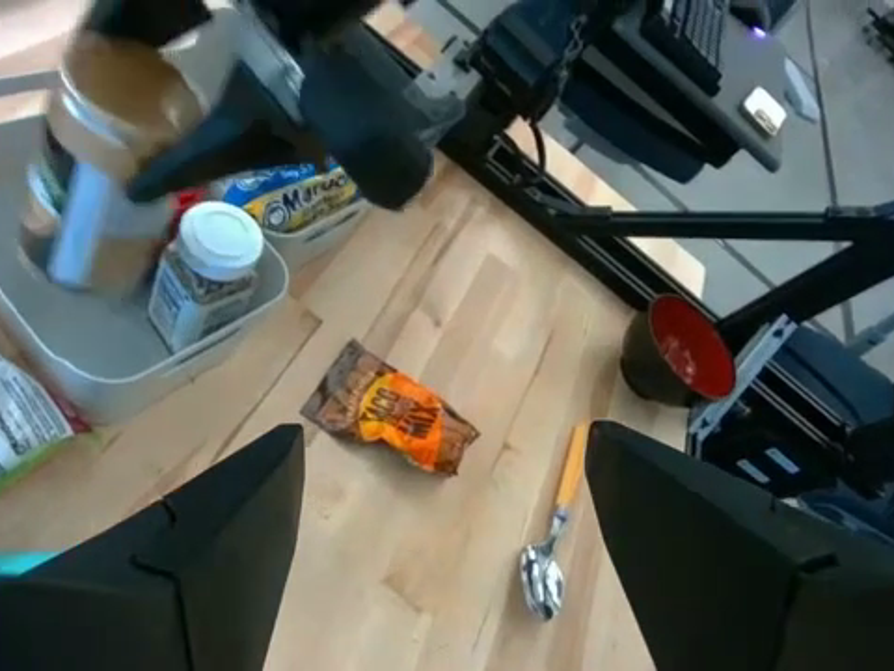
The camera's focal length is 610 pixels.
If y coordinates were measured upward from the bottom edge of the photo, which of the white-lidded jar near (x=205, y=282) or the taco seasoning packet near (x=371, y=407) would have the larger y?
the white-lidded jar
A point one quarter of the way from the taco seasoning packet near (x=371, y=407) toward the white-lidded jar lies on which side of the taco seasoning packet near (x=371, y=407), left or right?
left
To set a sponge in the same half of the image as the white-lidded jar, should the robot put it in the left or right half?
left
